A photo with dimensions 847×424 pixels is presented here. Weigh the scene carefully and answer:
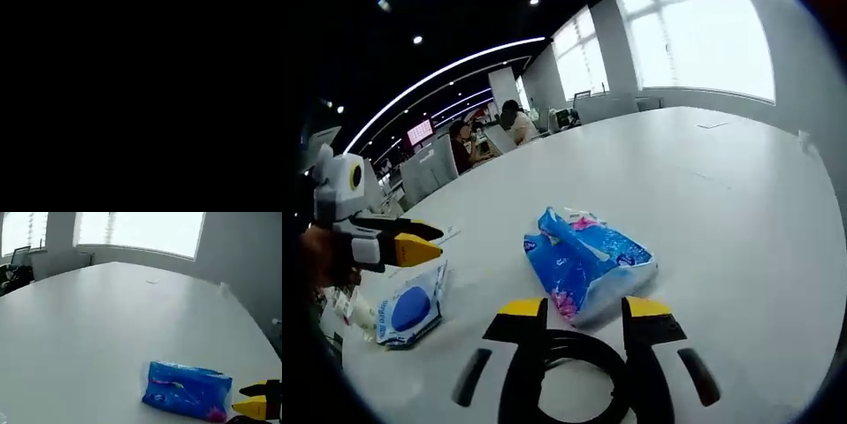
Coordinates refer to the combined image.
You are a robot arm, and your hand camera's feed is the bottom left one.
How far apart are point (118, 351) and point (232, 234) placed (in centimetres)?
183.2

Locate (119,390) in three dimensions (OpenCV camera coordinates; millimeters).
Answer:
(-35, 110, 236)

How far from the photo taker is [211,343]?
375 mm

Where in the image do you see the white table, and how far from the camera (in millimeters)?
(82, 334), 368 millimeters

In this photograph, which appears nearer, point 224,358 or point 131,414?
point 131,414

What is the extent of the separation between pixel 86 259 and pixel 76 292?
1920mm

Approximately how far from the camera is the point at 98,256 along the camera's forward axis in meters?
2.226

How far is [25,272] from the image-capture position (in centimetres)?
187.1

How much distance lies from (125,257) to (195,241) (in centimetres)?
91.1

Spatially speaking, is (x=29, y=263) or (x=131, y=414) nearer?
(x=131, y=414)

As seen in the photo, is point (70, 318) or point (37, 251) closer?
point (70, 318)

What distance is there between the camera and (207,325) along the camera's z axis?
46.0cm

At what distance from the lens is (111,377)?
258 mm

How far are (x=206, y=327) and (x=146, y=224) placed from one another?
1.867 metres

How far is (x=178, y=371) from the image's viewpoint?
0.232 m

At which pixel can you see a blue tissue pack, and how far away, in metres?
(188, 390), 0.213 metres

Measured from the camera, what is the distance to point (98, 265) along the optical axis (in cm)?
119.6

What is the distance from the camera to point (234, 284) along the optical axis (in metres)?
1.662

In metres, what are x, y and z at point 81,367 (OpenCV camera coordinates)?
(-0.109, 0.085, 0.273)
